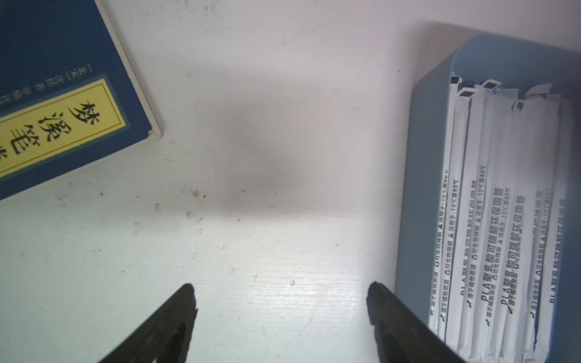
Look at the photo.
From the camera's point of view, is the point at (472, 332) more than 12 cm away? Yes
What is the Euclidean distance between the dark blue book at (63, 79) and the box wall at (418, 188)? 24.7 cm
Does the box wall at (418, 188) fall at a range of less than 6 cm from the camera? No
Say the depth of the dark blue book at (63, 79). 12.6 cm
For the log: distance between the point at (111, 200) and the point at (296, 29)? 17.7 cm
